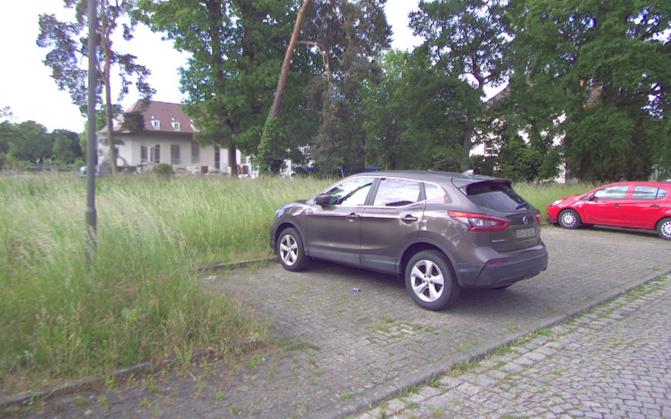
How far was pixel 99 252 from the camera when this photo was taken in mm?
4613

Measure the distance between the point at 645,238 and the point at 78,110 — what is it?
44.4m

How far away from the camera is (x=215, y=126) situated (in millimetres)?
31639

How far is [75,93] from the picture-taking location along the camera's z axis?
136 feet

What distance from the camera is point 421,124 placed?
3772 cm

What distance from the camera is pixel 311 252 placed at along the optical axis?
7160 millimetres

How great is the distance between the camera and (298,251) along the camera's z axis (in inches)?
291

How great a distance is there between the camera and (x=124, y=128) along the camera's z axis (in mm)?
41192

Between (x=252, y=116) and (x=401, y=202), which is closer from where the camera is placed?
(x=401, y=202)

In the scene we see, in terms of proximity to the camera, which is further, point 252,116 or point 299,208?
point 252,116

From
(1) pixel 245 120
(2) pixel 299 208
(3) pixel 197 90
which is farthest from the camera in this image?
(3) pixel 197 90

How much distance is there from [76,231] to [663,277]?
27.7 feet

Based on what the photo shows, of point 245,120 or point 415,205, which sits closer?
point 415,205

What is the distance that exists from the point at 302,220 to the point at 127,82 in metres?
43.2

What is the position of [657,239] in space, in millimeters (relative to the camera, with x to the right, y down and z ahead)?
(8139, 717, 12283)

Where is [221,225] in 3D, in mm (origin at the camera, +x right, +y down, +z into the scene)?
(-2097, 277, 8545)

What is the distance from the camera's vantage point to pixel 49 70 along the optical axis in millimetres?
40453

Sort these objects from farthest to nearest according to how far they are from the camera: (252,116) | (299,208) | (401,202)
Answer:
1. (252,116)
2. (299,208)
3. (401,202)

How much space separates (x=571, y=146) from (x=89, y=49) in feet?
144

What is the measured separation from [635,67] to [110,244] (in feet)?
134

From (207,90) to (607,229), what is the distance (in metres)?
25.4

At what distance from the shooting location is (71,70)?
138ft

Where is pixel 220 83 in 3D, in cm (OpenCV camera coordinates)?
(-772, -811, 3048)
